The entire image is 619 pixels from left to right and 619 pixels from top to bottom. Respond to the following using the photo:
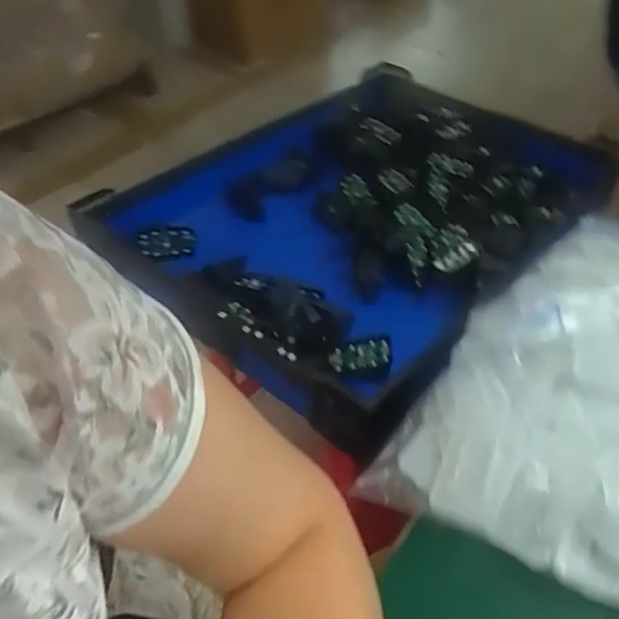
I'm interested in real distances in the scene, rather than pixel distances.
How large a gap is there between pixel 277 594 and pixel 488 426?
6.30 inches

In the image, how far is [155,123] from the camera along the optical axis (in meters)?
1.835

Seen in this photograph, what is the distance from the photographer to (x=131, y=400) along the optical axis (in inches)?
8.92

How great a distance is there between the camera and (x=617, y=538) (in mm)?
317

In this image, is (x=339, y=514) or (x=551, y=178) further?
(x=551, y=178)

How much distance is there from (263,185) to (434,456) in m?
0.536

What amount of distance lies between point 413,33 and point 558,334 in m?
2.022

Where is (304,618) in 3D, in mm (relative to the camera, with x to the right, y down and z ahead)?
(-2, 135, 272)

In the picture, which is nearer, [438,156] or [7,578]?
[7,578]

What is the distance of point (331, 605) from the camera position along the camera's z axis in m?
0.281

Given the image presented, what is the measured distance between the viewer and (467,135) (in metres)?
0.871

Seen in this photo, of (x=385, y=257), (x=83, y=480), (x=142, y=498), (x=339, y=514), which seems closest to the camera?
(x=83, y=480)

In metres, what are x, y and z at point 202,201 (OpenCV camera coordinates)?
(-0.139, -0.143, 0.829)

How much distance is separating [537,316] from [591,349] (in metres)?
0.042

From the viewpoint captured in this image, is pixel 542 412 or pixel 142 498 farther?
pixel 542 412

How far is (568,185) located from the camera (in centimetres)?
81.1

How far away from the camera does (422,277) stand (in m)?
0.744

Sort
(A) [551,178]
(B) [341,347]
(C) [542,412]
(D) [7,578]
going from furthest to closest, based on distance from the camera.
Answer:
1. (A) [551,178]
2. (B) [341,347]
3. (C) [542,412]
4. (D) [7,578]

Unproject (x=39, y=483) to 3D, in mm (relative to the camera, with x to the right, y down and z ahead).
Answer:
(-80, 52, 191)

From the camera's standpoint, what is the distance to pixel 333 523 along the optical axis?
0.304 m

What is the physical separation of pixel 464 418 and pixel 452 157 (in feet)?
1.836

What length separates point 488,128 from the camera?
0.881 metres
